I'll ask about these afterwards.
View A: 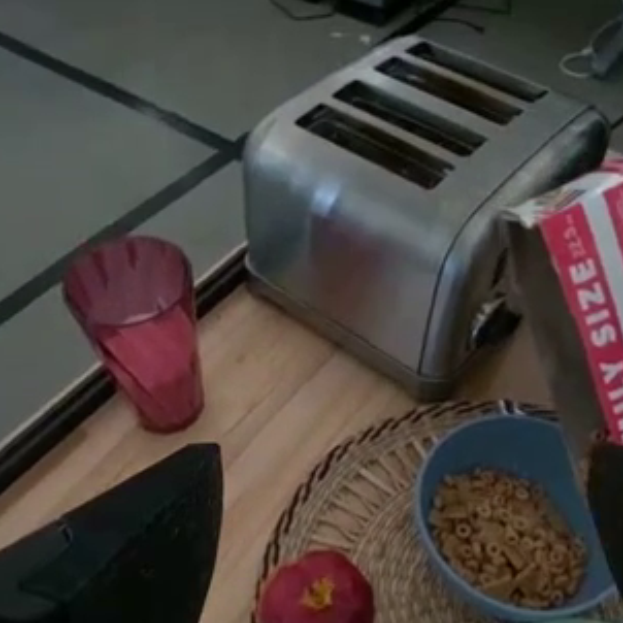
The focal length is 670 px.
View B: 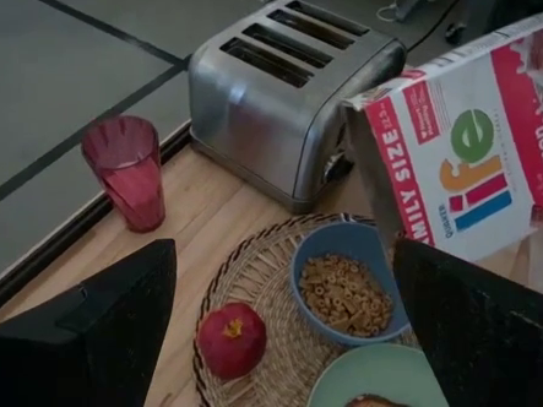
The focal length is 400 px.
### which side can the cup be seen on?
left

